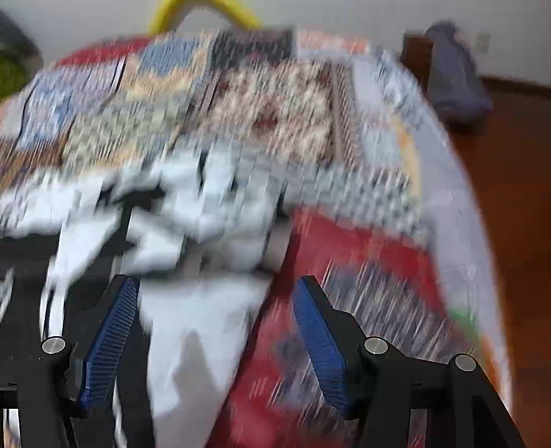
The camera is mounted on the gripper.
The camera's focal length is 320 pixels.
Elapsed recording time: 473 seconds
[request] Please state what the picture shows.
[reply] The picture shows a pair of black gripper fingers above a surface covered with fabric in many contrasting patterns, including black-and-white and red areas.
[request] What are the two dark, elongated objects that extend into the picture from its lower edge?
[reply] They appear to be the fingers of a gripper.
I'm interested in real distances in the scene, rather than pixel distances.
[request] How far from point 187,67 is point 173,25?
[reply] That's roughly 88.2 cm.
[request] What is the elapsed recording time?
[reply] 473 seconds
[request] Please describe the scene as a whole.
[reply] Patterned fabric resembling patchwork fills most of the view, with bold black-and-white areas on the left and a red area with grey patterning on the right. Two black gripper fingers reach in from the bottom, and a reddish-brown area is visible along the right side. Pale, slanted marks are repeated across much of the picture.
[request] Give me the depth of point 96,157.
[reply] Estimated at 39.2 cm.
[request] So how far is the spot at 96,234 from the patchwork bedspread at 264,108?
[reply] Around 28.4 cm.
